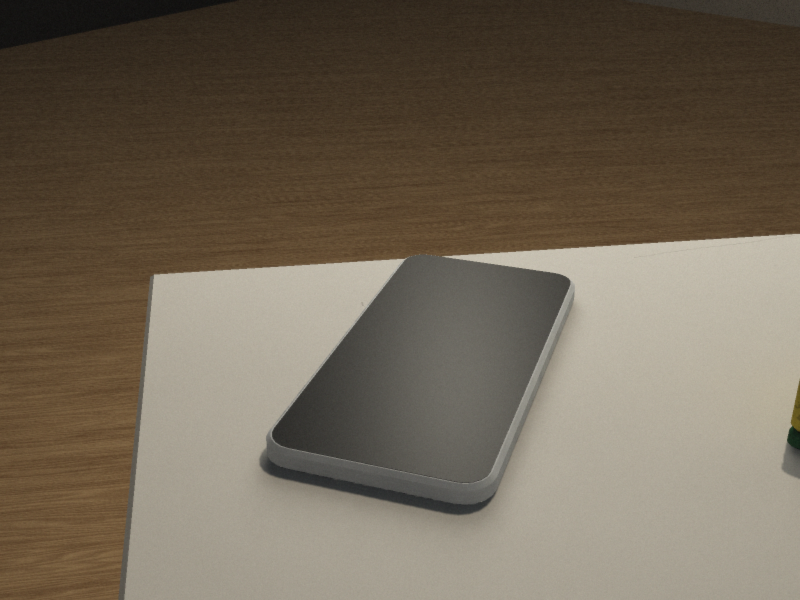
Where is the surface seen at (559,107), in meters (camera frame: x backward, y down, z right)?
(-2.790, -0.505, 0.419)

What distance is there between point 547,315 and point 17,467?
1.116 meters

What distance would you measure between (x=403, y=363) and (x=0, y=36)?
10.702ft

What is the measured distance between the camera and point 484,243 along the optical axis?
2.005 m

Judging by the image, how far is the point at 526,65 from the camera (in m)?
3.169

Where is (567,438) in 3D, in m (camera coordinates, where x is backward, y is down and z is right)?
(-0.355, 0.046, 0.056)

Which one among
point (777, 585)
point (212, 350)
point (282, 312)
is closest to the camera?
point (777, 585)

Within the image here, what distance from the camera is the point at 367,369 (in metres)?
0.378

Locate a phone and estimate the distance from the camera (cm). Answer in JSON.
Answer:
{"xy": [429, 381], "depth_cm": 37.1}

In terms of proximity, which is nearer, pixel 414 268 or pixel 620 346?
pixel 620 346

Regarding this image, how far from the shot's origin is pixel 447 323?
40.9cm

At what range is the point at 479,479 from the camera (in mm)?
321

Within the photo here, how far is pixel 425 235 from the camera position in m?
2.037

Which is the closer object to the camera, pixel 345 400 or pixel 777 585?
pixel 777 585

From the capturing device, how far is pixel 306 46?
11.013 feet

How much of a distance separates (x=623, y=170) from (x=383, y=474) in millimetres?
2130

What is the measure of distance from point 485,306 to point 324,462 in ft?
0.388

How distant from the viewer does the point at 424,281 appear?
1.450ft
